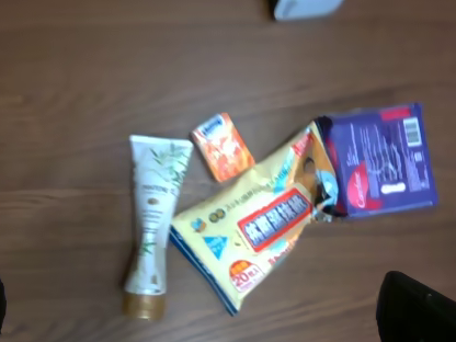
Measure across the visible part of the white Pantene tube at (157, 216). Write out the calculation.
Physical span ≈ 21.3 cm
Endpoints: (154, 319), (161, 138)
Span in pixels = √((161 − 154)² + (319 − 138)²) = 181 px
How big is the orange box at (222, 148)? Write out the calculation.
Physical span ≈ 7.5 cm
Endpoints: (207, 121), (237, 173)
Span in pixels = √((237 − 207)² + (173 − 121)²) = 60 px
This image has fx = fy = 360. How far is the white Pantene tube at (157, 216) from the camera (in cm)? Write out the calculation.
Distance from the camera = focal length × physical span ÷ span in pixels = 360 × 21.3 ÷ 181 = 42.4 cm
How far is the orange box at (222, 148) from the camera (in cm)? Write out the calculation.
Distance from the camera = focal length × physical span ÷ span in pixels = 360 × 7.5 ÷ 60 = 45.0 cm
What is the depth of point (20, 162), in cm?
44.5
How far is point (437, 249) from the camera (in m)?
0.482
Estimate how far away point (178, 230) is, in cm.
44.1
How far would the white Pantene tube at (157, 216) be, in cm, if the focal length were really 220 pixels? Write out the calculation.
Distance from the camera = focal length × physical span ÷ span in pixels = 220 × 21.3 ÷ 181 = 25.9 cm
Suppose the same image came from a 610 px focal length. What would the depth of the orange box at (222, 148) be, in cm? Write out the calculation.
Distance from the camera = focal length × physical span ÷ span in pixels = 610 × 7.5 ÷ 60 = 76.2 cm
